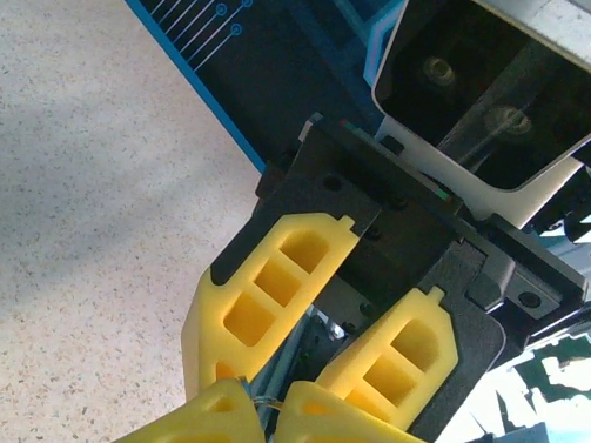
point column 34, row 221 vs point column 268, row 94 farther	point column 268, row 94
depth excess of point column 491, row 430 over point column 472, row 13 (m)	0.841
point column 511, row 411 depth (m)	1.188
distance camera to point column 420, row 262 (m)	0.141
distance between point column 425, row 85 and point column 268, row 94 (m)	0.643
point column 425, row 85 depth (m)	0.118
